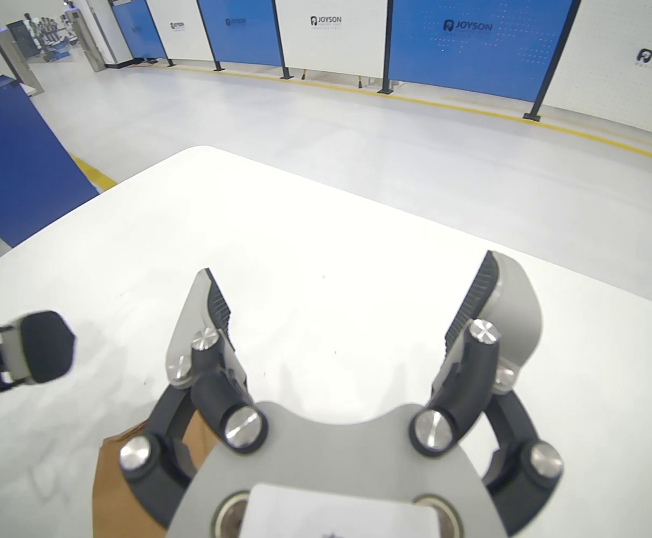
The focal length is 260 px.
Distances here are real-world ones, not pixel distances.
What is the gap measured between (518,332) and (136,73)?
20.898 ft

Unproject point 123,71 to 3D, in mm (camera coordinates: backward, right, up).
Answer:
(-4386, -3890, 3759)

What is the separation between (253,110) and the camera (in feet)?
8.549

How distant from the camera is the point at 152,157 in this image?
2.058 meters

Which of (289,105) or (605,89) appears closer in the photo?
(605,89)

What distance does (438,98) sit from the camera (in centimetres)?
249.2

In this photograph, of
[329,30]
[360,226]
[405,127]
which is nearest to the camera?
[360,226]

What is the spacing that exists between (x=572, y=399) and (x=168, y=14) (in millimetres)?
5949

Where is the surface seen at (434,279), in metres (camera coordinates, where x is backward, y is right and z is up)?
(-0.344, 0.148, -0.013)

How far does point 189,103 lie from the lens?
2.891 m

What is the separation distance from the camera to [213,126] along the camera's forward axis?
238.9 cm

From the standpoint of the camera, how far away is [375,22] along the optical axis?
89.37 inches

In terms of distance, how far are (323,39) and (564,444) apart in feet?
12.189

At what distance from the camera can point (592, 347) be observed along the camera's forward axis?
273mm

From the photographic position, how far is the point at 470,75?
2.147m

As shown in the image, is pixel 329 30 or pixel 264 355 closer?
pixel 264 355

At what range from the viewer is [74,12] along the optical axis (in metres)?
3.779

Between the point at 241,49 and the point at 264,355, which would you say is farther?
the point at 241,49

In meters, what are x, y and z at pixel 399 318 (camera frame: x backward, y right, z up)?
(-0.313, 0.091, -0.058)

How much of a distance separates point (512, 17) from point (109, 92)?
16.770 ft

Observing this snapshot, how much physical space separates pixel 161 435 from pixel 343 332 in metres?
0.249

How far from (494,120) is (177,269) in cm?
277.8

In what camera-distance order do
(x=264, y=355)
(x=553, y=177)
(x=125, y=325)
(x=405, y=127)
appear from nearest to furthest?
(x=264, y=355)
(x=125, y=325)
(x=553, y=177)
(x=405, y=127)
